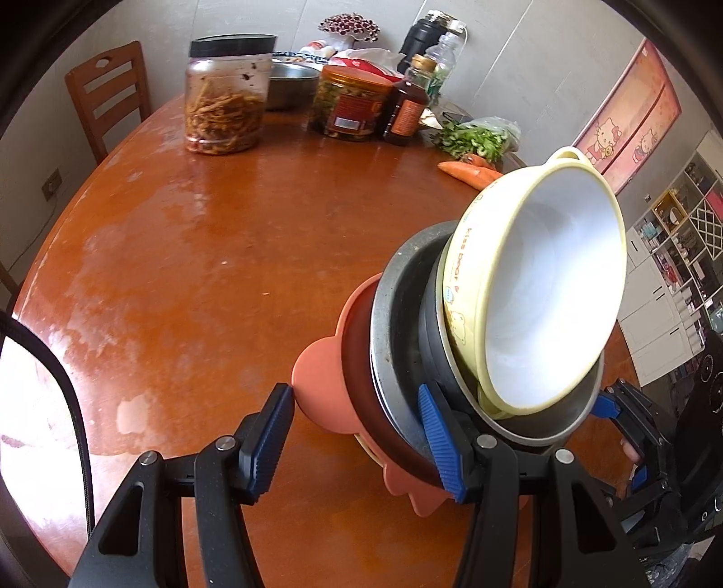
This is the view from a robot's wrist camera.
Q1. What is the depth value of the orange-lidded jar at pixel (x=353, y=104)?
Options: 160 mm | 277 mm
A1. 277 mm

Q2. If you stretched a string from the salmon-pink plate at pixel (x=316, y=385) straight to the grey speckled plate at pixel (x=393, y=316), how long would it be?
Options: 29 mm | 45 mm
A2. 45 mm

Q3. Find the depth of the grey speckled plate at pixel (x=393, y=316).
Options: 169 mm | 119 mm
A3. 119 mm

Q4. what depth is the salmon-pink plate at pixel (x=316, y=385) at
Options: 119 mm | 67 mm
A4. 119 mm

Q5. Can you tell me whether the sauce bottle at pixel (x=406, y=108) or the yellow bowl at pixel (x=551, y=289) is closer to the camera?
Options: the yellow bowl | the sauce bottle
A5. the yellow bowl

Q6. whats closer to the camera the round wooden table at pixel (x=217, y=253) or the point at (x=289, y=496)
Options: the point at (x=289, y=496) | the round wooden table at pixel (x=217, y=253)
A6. the point at (x=289, y=496)

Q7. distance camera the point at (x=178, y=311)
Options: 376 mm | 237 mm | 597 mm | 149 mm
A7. 149 mm

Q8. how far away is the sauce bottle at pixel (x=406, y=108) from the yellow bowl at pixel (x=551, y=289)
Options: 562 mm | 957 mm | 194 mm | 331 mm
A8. 331 mm

